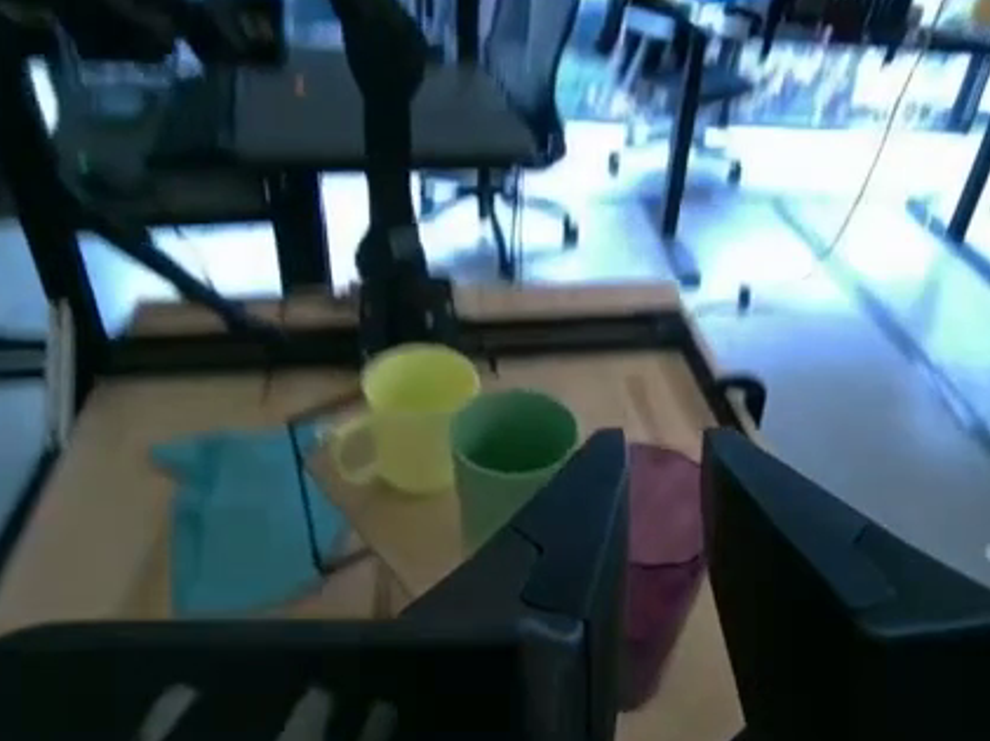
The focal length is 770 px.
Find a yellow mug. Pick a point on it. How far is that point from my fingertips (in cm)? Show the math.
Where the fingertips would meet: pixel (675, 458), depth: about 10.9 cm
Yellow mug: pixel (422, 382), depth: about 62.4 cm
Forward = object depth - fingertip depth = 62.4 - 10.9 = 51.5 cm
Right of the fingertips: about -15.7 cm
Down from the fingertips: about 2.5 cm
Total distance = sqrt(forward^2 + right^2 + down^2) = sqrt(51.5^2 + (-15.7)^2 + 2.5^2) = 53.9 cm
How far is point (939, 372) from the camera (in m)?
2.747
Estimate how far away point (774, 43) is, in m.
2.574
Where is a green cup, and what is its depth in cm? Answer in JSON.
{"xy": [516, 431], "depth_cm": 54.5}
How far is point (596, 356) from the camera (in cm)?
105.7
